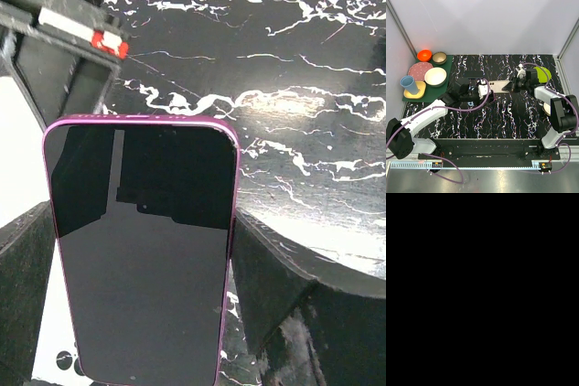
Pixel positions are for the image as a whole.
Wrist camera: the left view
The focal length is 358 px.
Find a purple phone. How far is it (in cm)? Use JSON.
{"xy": [140, 276], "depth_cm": 14.4}
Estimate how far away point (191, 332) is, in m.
0.153
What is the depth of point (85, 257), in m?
0.145
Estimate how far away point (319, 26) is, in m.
0.356
